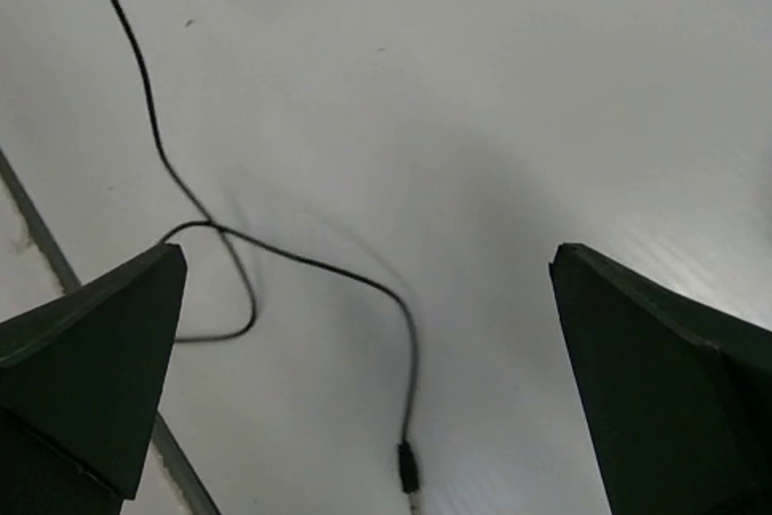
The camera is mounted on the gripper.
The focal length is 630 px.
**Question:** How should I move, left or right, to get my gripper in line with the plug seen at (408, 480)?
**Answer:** Right.

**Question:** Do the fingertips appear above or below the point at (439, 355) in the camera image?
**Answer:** Above.

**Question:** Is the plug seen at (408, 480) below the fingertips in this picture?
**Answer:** Yes.

